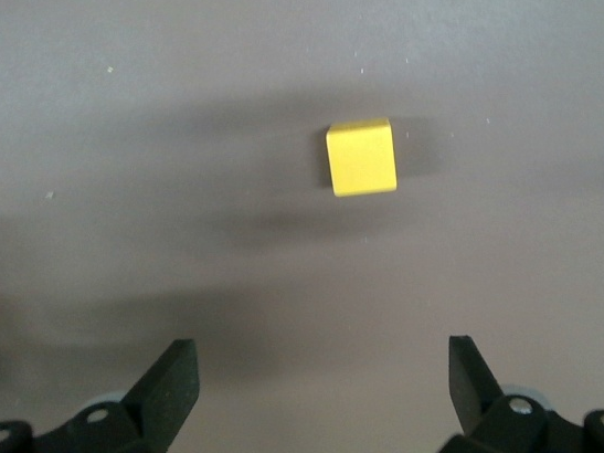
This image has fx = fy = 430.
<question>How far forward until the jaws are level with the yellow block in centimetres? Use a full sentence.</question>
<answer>Projected onto the approach axis, the distance from the fingertips to the yellow block comes to 17.6 cm.</answer>
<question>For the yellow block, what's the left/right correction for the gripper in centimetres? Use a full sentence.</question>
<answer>Seen from the wrist camera, the yellow block is offset from the fingertips by 1.9 cm right.</answer>
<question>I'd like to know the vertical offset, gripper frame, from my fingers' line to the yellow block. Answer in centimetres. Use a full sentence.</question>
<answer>The up/down move of the end effector in its own frame that lines it up with the yellow block is 7.3 cm up.</answer>
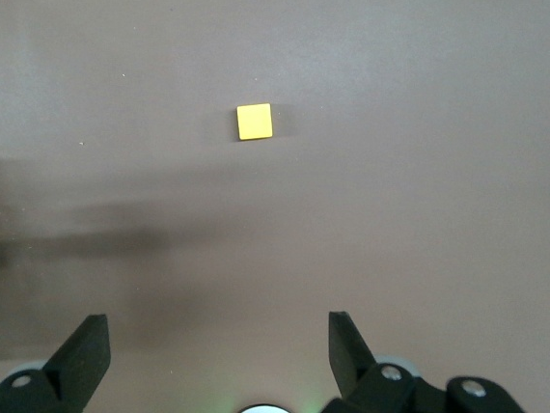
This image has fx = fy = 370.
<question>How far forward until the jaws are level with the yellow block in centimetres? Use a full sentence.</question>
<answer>Projected onto the approach axis, the distance from the fingertips to the yellow block comes to 42.1 cm.</answer>
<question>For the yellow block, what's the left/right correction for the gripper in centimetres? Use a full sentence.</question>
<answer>Seen from the wrist camera, the yellow block is offset from the fingertips by 2.9 cm right.</answer>
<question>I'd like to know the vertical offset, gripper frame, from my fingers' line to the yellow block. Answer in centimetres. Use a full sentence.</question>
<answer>The up/down move of the end effector in its own frame that lines it up with the yellow block is 11.0 cm up.</answer>
